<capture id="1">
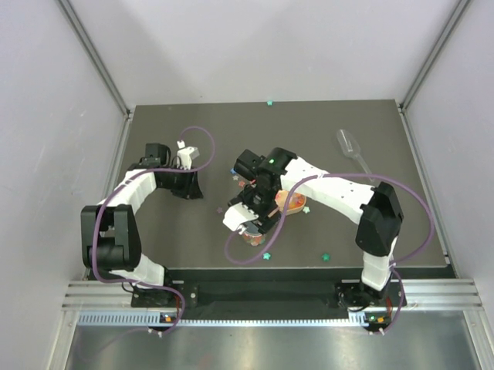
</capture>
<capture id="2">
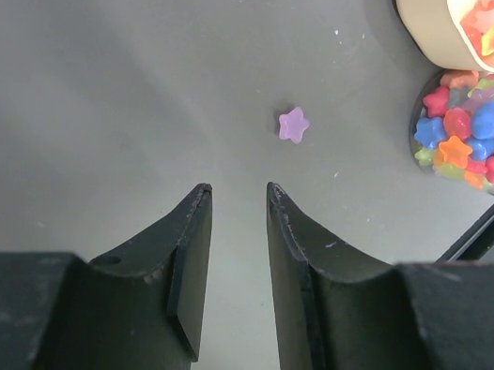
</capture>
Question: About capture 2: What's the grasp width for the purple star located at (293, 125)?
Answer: 0.8 in

